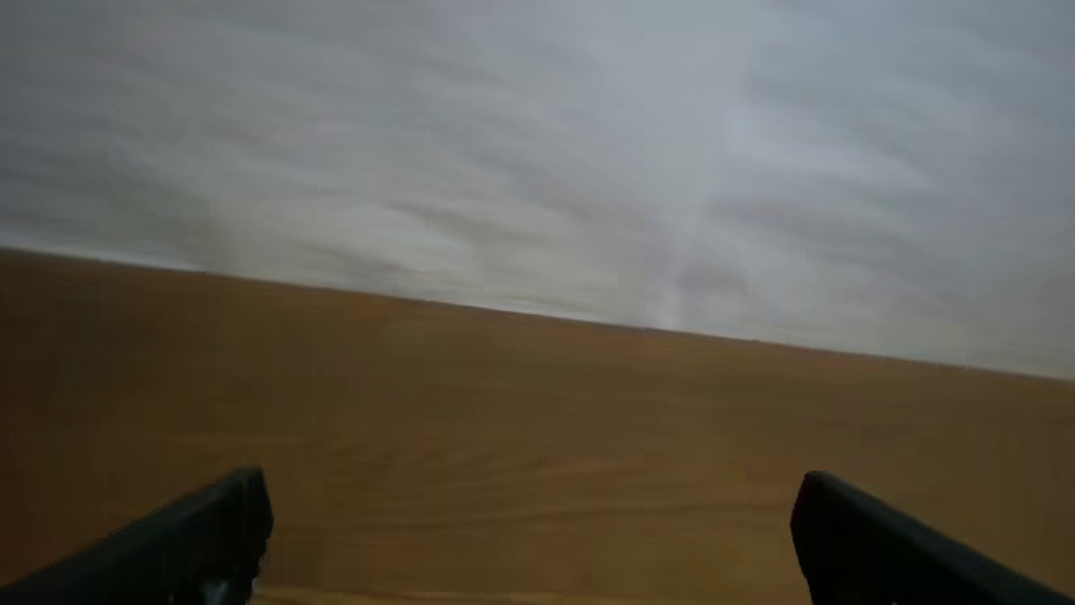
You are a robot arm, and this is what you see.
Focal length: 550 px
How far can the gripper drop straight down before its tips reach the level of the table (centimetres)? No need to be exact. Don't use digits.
twenty-one centimetres
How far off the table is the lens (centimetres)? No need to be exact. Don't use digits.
twenty-nine centimetres
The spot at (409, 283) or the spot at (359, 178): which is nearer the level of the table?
the spot at (409, 283)
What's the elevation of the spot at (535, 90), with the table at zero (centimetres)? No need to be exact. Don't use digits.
twenty-six centimetres
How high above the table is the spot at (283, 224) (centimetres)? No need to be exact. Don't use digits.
seven centimetres
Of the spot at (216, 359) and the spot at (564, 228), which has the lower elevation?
the spot at (216, 359)
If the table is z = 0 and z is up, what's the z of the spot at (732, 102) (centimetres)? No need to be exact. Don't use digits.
twenty-eight centimetres
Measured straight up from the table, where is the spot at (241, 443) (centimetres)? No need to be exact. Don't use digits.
zero centimetres
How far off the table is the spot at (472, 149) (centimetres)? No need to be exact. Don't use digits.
nineteen centimetres
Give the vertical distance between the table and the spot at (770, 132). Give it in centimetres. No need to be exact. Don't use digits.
twenty-six centimetres
